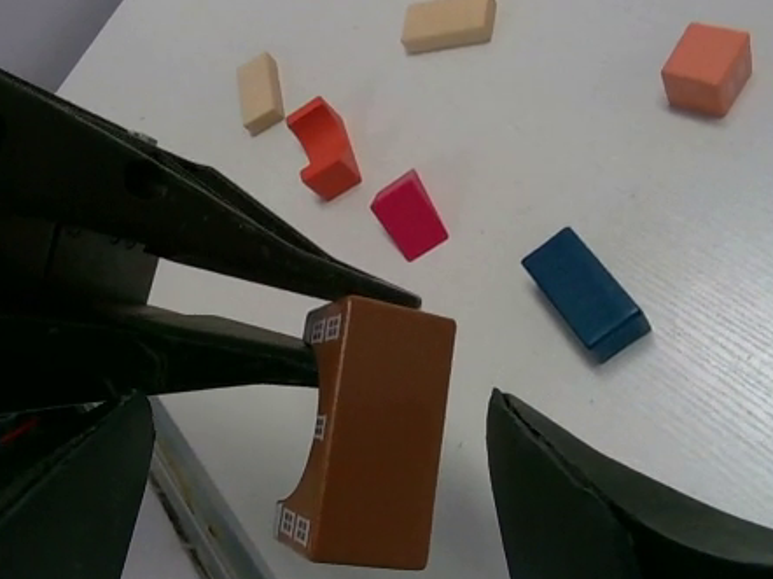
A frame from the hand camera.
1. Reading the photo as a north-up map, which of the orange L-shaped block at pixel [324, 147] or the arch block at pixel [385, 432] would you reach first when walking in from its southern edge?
The arch block
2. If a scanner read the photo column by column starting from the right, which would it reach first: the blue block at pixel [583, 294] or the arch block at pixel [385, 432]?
The blue block
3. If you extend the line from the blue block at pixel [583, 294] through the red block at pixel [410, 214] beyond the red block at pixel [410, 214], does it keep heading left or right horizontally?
Left
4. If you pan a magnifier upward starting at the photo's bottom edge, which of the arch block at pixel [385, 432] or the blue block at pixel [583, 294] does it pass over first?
The arch block
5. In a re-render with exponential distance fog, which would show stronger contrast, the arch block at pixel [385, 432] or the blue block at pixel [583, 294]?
The arch block
